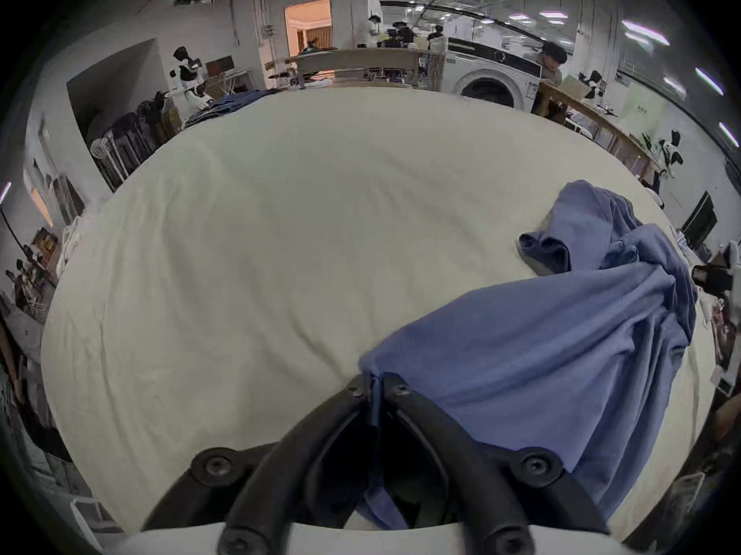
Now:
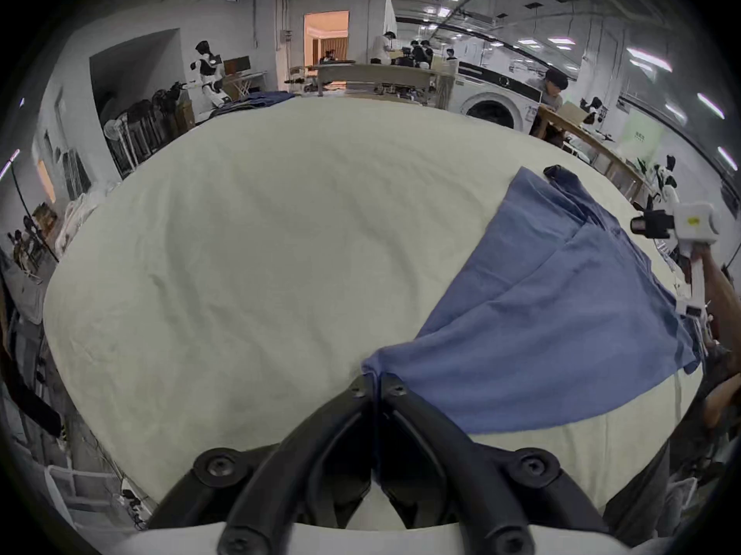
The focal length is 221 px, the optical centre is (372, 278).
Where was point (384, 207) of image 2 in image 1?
[323, 277]
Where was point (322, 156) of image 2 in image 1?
[262, 183]
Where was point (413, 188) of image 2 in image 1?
[374, 228]
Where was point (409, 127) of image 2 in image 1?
[387, 118]
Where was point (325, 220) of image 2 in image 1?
[240, 311]
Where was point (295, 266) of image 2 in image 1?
[206, 390]
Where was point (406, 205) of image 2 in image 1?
[357, 266]
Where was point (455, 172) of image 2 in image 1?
[443, 184]
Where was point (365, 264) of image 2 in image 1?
[283, 394]
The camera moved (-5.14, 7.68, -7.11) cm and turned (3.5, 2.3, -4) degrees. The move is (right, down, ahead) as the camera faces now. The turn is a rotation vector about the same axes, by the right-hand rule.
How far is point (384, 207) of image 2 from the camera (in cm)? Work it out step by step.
Match in image 1: (323, 277)
Lens distortion: small
With the camera's turn undone = (323, 277) rotated by (-3.5, -2.3, 4) degrees = (313, 287)
Shift in y = 287 - 207 = 80 px
Pixels from centre = 287 - 278 = 9 px
Depth = (focal length * move down - pixels from centre * move ahead) / shift = (221 * 7.68 - 9 * (-7.11)) / 80 = (1697.28 - (-63.99)) / 80 = 1761.27 / 80 = 22.0 cm
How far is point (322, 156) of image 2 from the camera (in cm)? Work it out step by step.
Match in image 1: (262, 183)
Lens distortion: too large to triangulate
Estimated depth ~ 28.4 cm
